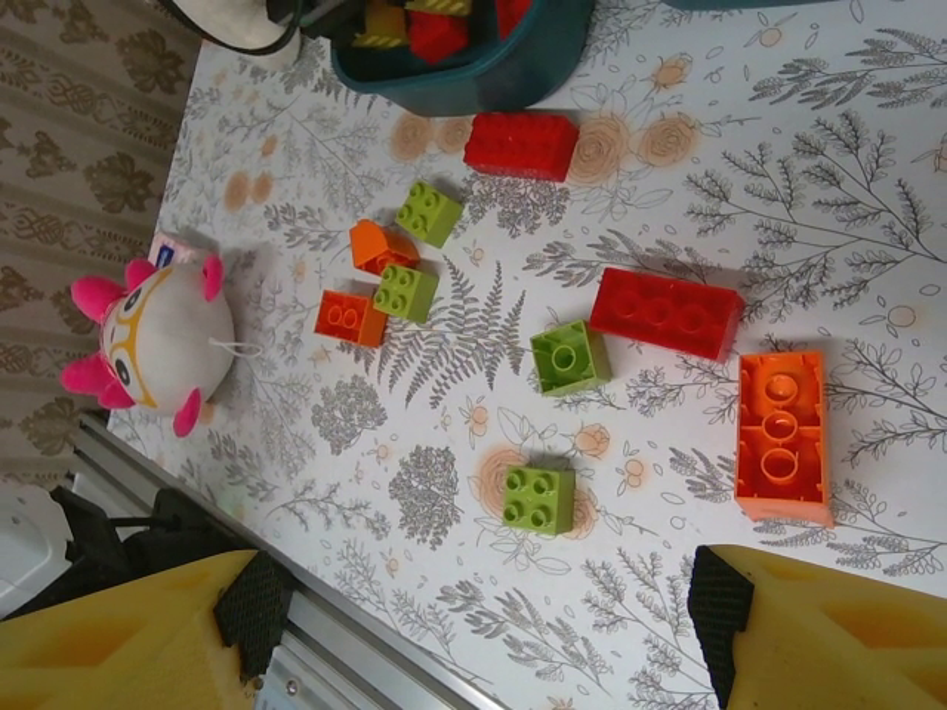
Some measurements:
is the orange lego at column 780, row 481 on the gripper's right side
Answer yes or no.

yes

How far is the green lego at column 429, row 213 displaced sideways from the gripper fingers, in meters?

0.029 m left.

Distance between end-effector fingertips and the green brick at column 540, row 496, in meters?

Approximately 0.205 m.

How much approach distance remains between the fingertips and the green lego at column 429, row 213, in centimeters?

Close to 29.8 cm.

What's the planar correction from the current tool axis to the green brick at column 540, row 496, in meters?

In the gripper's own frame, pointing the fingers straight at the green brick at column 540, row 496 calls for a shift of 0.032 m right and 0.117 m down.

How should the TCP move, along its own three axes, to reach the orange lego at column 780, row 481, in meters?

Move the gripper 0.116 m right, 0.066 m down and 0.109 m forward.

